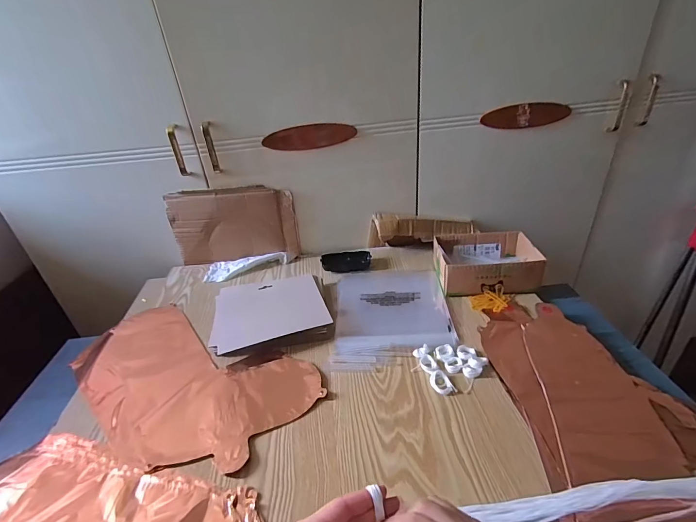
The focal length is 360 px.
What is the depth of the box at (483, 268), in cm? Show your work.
Opposite edges: (434, 265), (546, 260)
True span: about 22.3 cm
Apparent span = sqrt((546 - 434)^2 + (265 - 260)^2) = 112 px
Distance from the camera = focal length * true span / apparent span = 360 * 22.3 / 112 = 71.7 cm
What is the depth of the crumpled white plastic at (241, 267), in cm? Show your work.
Opposite edges: (204, 274), (288, 260)
True span: about 19.4 cm
Apparent span = sqrt((288 - 204)^2 + (274 - 260)^2) = 85 px
Distance from the camera = focal length * true span / apparent span = 360 * 19.4 / 85 = 82.2 cm
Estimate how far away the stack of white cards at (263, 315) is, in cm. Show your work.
Opposite edges: (208, 343), (328, 309)
True span: about 23.3 cm
Apparent span = sqrt((328 - 208)^2 + (343 - 309)^2) = 125 px
Distance from the camera = focal length * true span / apparent span = 360 * 23.3 / 125 = 67.1 cm
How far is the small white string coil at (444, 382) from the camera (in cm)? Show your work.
Opposite edges: (432, 371), (448, 395)
True span: about 4.1 cm
Apparent span = sqrt((448 - 432)^2 + (395 - 371)^2) = 29 px
Distance from the camera = focal length * true span / apparent span = 360 * 4.1 / 29 = 50.9 cm
